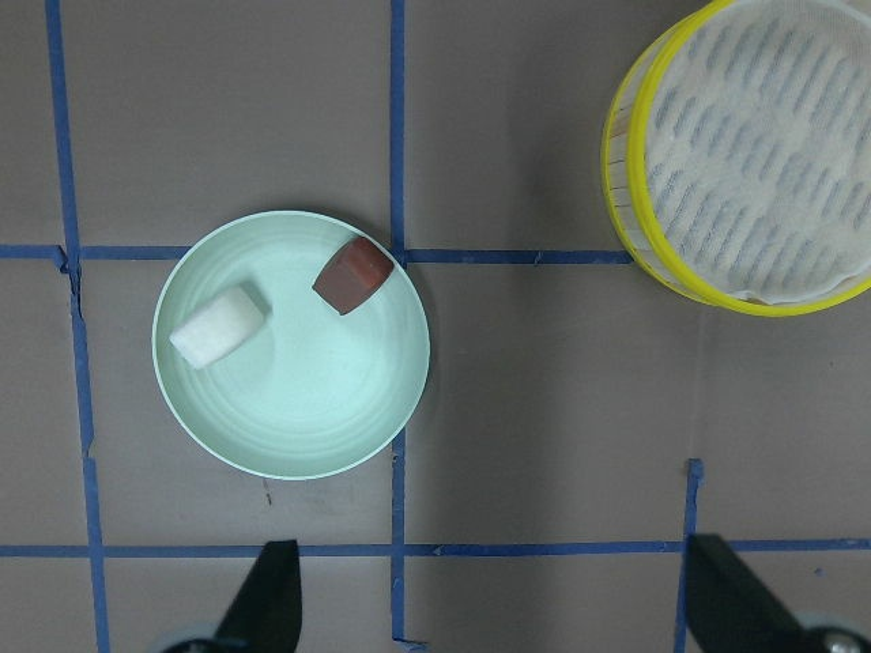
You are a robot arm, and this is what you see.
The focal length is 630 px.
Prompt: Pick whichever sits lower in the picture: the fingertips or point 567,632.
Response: point 567,632

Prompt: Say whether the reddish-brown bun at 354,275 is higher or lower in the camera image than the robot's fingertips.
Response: higher

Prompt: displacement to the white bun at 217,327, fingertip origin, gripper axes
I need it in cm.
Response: 16.8 cm left, then 2.7 cm up, then 27.9 cm forward

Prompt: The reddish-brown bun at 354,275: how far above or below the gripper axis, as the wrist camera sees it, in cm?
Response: 6.3 cm up

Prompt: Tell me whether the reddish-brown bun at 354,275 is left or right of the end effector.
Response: left

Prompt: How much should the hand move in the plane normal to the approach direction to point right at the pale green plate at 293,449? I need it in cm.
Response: 12.7 cm left, then 7.1 cm down

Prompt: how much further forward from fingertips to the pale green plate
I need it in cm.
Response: 31.6 cm

